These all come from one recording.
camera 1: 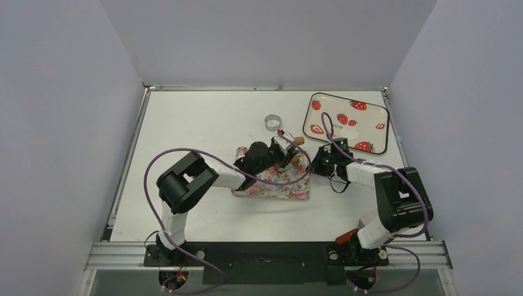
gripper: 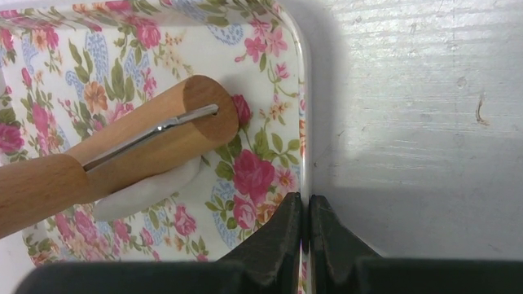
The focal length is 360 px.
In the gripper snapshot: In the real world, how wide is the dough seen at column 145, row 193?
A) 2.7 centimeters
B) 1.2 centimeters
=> B
